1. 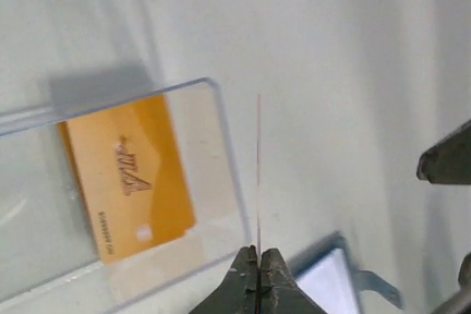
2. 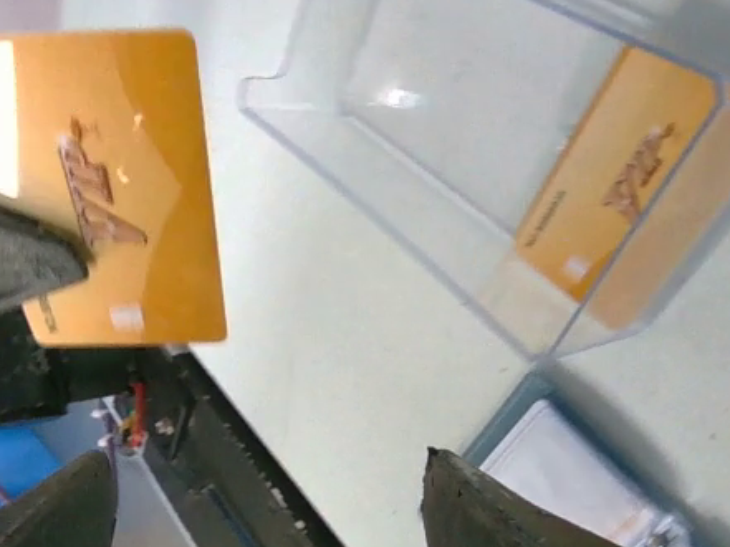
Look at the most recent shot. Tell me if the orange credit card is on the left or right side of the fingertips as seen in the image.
left
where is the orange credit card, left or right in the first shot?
left
